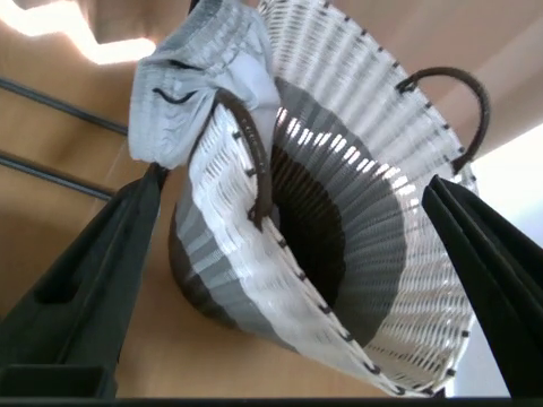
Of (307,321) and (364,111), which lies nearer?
(307,321)

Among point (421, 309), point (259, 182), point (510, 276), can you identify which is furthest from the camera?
point (421, 309)

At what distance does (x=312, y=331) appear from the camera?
1.218 feet

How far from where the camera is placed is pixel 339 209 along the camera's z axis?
0.721 m

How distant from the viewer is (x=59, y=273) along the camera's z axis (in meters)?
0.111

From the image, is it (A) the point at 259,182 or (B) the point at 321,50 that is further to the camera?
(B) the point at 321,50

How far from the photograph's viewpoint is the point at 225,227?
419 millimetres

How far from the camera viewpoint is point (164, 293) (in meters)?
0.702

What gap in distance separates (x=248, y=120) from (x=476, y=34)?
1.791 ft

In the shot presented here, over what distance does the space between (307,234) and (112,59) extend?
0.565m

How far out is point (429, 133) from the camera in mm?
516

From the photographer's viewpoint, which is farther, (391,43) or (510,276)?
(391,43)

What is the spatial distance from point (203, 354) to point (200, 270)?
0.235 metres

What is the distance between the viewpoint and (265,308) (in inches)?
16.84

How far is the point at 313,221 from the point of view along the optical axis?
0.762 metres

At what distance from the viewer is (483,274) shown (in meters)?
0.128

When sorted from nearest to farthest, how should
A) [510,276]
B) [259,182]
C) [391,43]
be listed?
[510,276], [259,182], [391,43]

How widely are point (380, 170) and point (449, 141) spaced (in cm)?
13.2

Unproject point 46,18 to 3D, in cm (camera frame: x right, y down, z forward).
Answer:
(-47.5, -39.2, 76.5)

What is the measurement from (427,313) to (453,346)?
0.223ft

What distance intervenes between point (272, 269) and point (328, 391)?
551 millimetres

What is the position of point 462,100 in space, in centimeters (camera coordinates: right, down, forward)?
(41.1, -22.3, 79.3)

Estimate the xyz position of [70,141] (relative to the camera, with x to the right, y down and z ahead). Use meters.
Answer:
(-0.398, -0.122, 0.721)
